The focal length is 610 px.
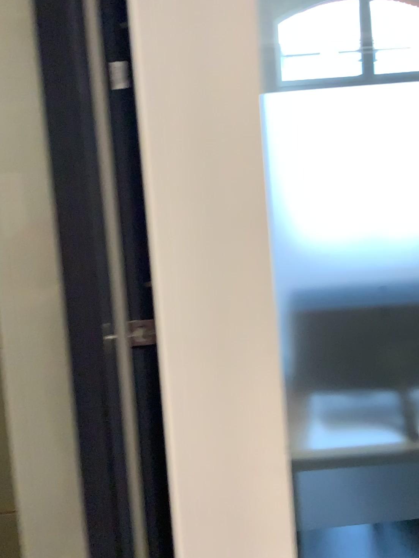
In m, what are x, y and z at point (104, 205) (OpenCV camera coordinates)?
(-0.21, -0.15, 1.22)

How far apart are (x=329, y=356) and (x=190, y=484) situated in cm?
60

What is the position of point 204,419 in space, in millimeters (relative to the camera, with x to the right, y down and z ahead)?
(-10, 291, 1271)

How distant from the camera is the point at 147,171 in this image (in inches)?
47.6

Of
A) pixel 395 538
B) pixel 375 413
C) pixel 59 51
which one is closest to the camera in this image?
pixel 59 51

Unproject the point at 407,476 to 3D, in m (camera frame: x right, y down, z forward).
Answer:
(0.56, 0.56, 1.74)

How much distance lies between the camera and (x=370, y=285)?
66.1 inches

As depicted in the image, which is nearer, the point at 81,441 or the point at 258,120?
the point at 81,441

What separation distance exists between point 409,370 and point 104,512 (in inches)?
37.6

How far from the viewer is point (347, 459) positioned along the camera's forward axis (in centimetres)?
175

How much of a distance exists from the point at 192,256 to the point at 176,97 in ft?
1.05

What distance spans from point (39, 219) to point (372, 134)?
0.93 m

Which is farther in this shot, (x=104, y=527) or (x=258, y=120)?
(x=258, y=120)

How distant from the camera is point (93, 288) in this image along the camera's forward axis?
114 centimetres

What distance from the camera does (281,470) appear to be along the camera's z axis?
1.29 m

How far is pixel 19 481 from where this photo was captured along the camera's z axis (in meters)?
1.28

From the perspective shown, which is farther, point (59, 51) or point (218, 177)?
point (218, 177)

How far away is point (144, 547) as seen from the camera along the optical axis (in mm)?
1267

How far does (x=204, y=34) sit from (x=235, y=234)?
0.40m

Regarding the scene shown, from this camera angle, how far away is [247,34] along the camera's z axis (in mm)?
1201

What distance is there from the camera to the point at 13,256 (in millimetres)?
1215

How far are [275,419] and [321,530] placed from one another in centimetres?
156

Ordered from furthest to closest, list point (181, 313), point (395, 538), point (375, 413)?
point (395, 538), point (375, 413), point (181, 313)
